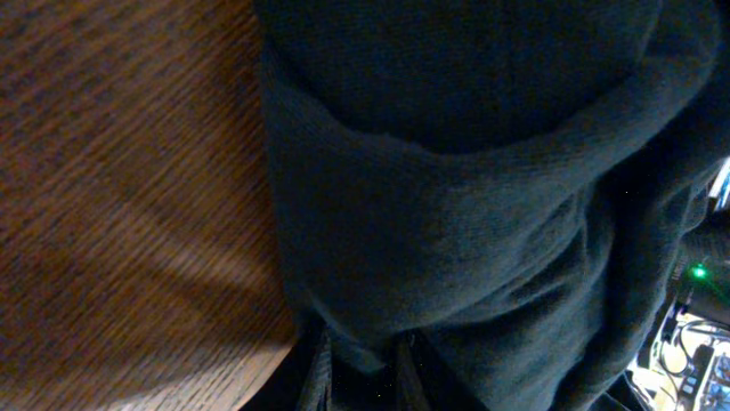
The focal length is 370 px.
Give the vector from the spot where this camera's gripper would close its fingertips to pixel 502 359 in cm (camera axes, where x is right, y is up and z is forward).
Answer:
(3.7, -0.6, 0.1)

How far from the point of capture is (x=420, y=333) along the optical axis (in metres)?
0.081

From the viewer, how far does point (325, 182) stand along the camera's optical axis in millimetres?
68

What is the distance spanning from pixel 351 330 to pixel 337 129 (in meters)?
0.044

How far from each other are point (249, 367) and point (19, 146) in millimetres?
63

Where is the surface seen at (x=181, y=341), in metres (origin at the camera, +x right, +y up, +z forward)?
(-0.039, -0.028, 0.077)

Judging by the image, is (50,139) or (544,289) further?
(544,289)

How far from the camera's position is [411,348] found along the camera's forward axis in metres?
0.077

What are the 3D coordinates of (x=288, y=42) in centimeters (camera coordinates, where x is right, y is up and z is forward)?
(-1.3, 2.7, 6.2)

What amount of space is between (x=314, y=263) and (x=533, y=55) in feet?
0.188

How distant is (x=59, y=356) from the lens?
63 mm

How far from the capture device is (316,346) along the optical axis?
78 millimetres

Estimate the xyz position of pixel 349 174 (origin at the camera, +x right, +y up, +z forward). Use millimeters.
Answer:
(-3, 6, 65)

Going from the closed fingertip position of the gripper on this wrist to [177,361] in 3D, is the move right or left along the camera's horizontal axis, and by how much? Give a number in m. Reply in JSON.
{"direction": "left", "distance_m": 0.039}

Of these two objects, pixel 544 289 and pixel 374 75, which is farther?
pixel 544 289

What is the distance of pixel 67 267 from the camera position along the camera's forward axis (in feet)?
0.199

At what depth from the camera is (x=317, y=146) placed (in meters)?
0.065

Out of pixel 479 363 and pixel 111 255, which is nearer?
pixel 111 255

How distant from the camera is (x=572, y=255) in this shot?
9.3 cm

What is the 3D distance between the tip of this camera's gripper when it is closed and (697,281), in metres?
0.442

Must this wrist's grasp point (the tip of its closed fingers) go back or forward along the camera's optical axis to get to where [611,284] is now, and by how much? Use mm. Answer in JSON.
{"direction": "forward", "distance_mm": 20}

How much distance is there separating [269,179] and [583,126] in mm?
61

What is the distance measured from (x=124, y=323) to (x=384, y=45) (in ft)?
0.226

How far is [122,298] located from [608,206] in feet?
0.390

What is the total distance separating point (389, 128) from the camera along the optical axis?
0.220 ft
